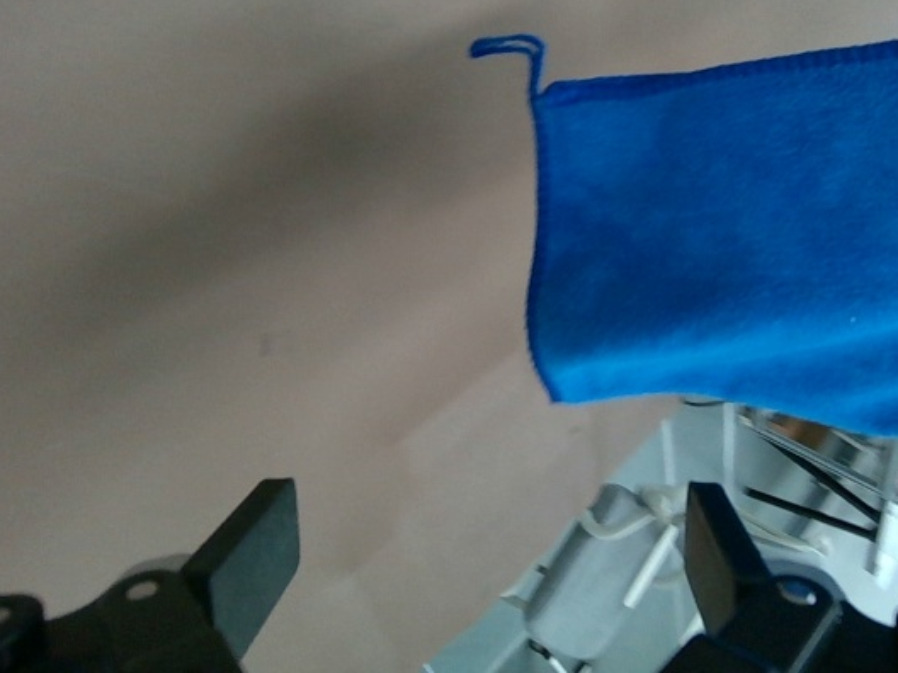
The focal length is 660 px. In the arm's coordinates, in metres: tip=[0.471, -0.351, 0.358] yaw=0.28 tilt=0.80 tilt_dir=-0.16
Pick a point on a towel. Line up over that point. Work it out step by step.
Towel: pixel (784, 240)
Spot straight below the gripper: (114, 213)
Error right in the image ≈ 0.178 m
Error up in the image ≈ 0.024 m, after correcting for the viewing angle (in raw pixels, the point is below the landing spot)
Image right, in the arm's axes = (cos(yaw), sin(yaw)) = (cos(0.28), sin(0.28)) = (0.961, 0.276)
Image up, in the arm's axes = (-sin(yaw), cos(yaw)) = (-0.276, 0.961)
Move = error right * image right + error up * image up = 0.178 * (0.961, 0.276) + 0.024 * (-0.276, 0.961) = (0.164, 0.072) m
Goal = tip + move = (0.471, -0.351) + (0.164, 0.072) = (0.635, -0.279) m
Length of the move = sqrt(0.164^2 + 0.072^2) = 0.179 m
Lined up already (within 0.02 m)? 0.179 >= 0.02, so no
